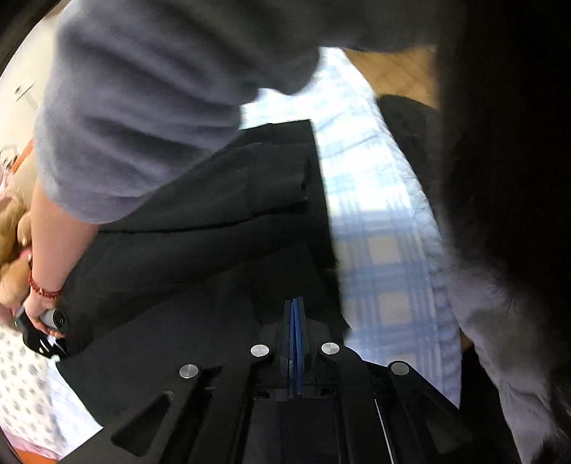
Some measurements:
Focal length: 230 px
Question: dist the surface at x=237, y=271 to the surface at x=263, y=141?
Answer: 8.3 inches.

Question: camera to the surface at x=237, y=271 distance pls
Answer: 8.4 inches.

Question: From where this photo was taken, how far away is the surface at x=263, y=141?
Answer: 12.9 inches.

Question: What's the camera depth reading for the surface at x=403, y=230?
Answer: 8.6 inches.

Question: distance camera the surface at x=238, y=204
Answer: 9.9 inches.

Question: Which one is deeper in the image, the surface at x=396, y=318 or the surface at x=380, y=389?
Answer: The surface at x=396, y=318.

